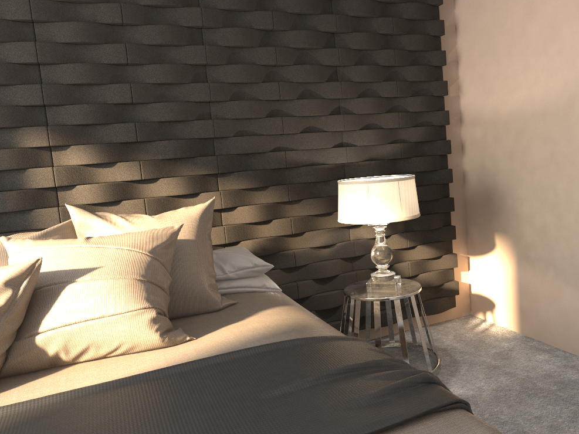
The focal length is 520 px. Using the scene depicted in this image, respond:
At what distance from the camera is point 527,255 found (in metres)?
3.09

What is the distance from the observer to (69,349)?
1772mm

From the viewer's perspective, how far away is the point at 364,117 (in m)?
3.25

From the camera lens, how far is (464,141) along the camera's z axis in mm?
3540

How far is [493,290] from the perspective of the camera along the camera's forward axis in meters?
3.44

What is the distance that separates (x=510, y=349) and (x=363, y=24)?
7.21 feet

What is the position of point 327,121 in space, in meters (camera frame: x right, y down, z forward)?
(0.23, -0.58, 3.15)

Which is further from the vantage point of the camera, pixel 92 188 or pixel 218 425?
pixel 92 188

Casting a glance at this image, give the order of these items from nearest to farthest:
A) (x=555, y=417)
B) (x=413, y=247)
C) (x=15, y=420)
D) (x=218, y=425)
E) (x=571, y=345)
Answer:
1. (x=218, y=425)
2. (x=15, y=420)
3. (x=555, y=417)
4. (x=571, y=345)
5. (x=413, y=247)

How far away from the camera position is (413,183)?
8.98 ft

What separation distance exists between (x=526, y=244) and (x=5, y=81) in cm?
296

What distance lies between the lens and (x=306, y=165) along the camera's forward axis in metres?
3.14

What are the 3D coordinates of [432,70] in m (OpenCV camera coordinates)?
(0.95, -0.98, 3.37)

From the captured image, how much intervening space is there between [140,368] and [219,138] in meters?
1.56

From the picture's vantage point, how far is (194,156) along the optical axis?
290 cm

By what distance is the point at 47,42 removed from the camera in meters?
2.63

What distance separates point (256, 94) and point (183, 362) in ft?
5.75

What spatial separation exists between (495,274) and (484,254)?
0.17 meters

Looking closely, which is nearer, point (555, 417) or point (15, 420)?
point (15, 420)

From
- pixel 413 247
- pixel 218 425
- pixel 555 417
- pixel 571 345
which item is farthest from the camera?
pixel 413 247

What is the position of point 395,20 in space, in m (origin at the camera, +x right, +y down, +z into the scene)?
(0.67, -1.25, 3.23)

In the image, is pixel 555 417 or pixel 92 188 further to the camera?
pixel 92 188

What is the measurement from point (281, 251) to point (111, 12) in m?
1.55
